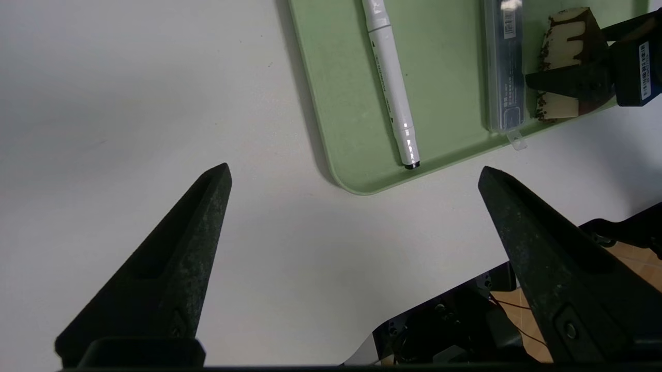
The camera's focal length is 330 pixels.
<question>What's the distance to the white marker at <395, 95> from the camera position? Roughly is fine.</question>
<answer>Maybe 265 mm.</answer>
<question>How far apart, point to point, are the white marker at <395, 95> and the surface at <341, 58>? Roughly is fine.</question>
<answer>I get 52 mm.</answer>
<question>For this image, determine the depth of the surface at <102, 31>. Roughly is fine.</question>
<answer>207 mm or so.</answer>
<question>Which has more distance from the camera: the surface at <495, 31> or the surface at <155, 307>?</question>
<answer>My answer is the surface at <495, 31>.</answer>
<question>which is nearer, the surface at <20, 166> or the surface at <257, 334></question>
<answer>The surface at <20, 166>.</answer>
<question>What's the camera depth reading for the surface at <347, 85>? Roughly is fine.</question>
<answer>About 264 mm.</answer>
